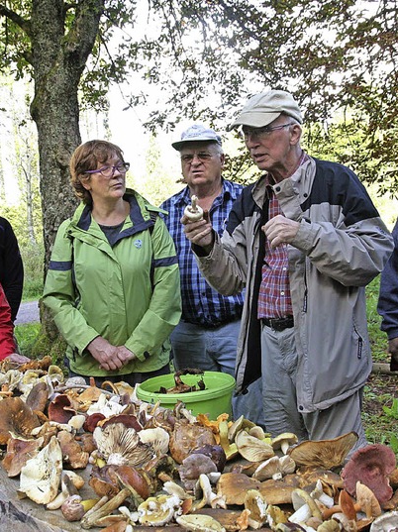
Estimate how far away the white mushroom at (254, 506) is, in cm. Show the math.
Edges: (258, 491), (258, 526)
Real size ≈ 8.1 cm
Apparent size = 526 - 491 = 35 px
Focal length ≈ 530 px
Distance from the camera = focal length × real size / apparent size = 530 × 8.1 / 35 = 122.7 cm
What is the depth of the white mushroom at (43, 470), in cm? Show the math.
Edges: (53, 436), (42, 505)
Real size ≈ 19.2 cm
Apparent size = √((53 - 42)² + (505 - 436)²) = 70 px
Distance from the camera = focal length × real size / apparent size = 530 × 19.2 / 70 = 145.4 cm
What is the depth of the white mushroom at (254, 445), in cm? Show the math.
Edges: (235, 439), (274, 455)
Real size ≈ 12.5 cm
Apparent size = √((274 - 235)² + (455 - 439)²) = 42 px
Distance from the camera = focal length × real size / apparent size = 530 × 12.5 / 42 = 157.7 cm
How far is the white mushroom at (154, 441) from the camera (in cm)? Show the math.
Edges: (139, 439), (169, 439)
Real size ≈ 9.1 cm
Apparent size = 169 - 139 = 30 px
Distance from the camera = focal length × real size / apparent size = 530 × 9.1 / 30 = 160.8 cm
